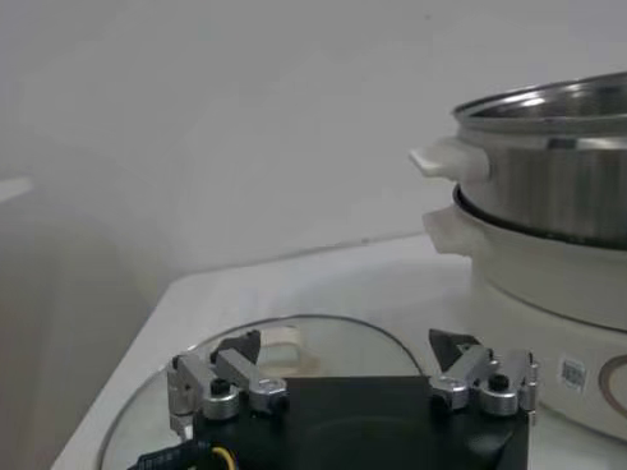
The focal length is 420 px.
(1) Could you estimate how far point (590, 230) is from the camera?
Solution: about 234 millimetres
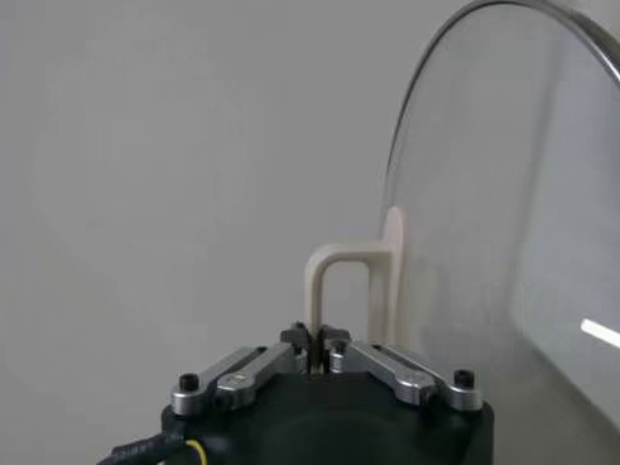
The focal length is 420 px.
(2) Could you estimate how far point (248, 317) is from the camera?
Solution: about 568 millimetres
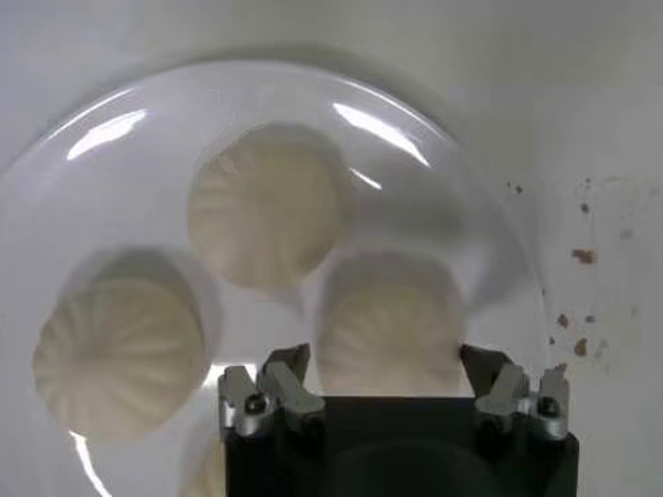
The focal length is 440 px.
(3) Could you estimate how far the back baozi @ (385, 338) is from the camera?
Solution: about 237 millimetres
